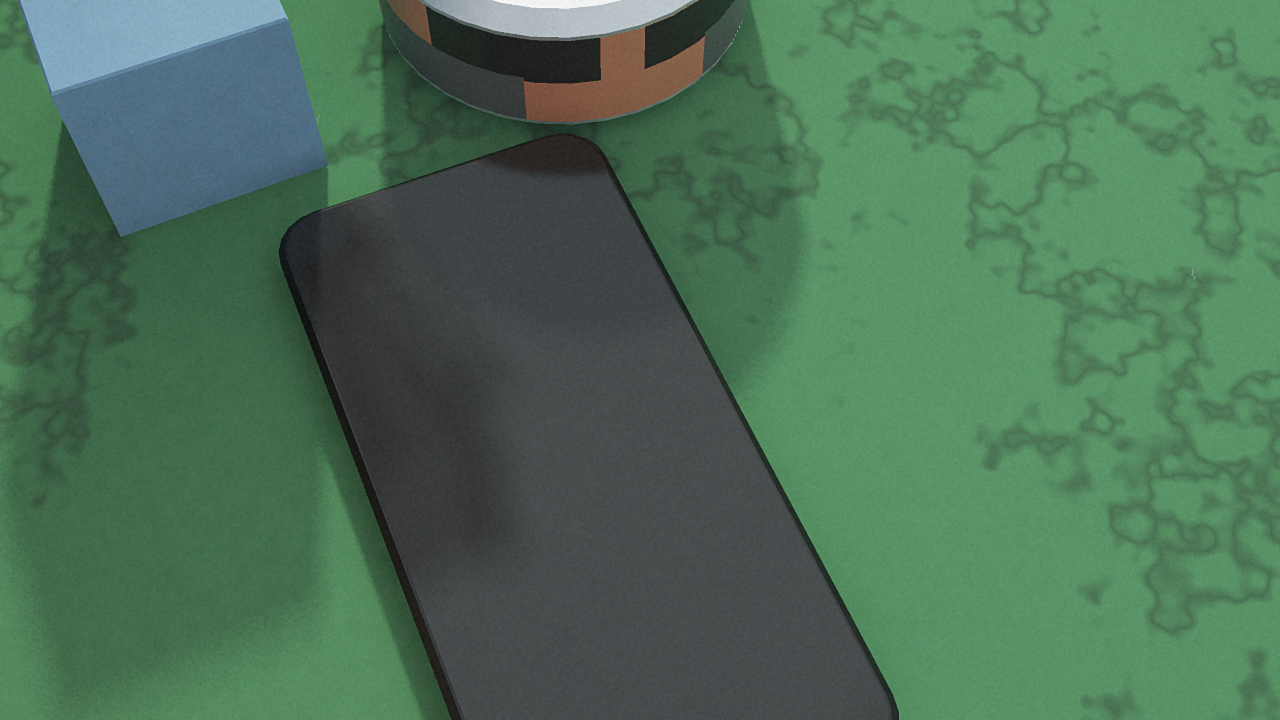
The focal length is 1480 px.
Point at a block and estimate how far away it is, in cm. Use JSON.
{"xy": [176, 99], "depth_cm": 28.3}
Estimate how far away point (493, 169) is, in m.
0.308
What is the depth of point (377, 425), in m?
0.277
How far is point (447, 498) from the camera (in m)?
0.269
